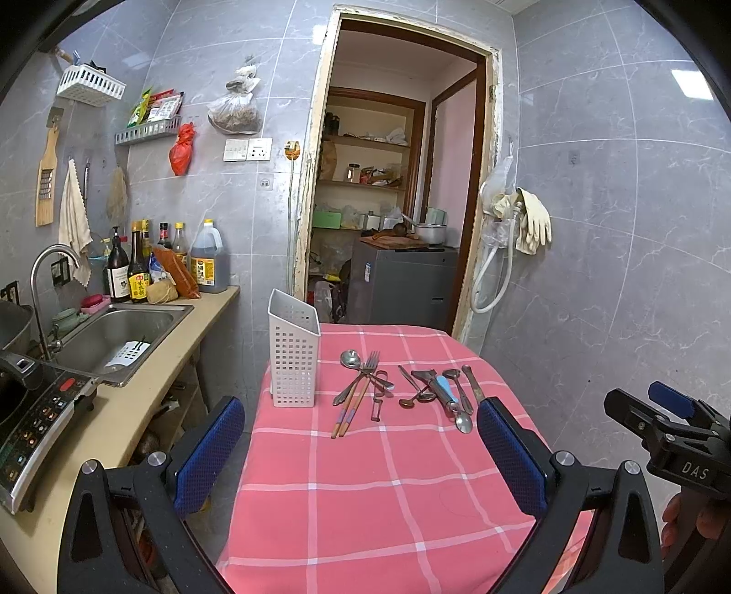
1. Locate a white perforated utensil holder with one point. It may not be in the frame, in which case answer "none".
column 293, row 357
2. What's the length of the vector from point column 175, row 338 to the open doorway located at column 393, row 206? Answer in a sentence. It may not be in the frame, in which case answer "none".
The open doorway located at column 393, row 206 lies at a distance from point column 175, row 338 of about 2108mm.
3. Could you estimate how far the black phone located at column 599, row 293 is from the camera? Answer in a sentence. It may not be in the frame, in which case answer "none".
none
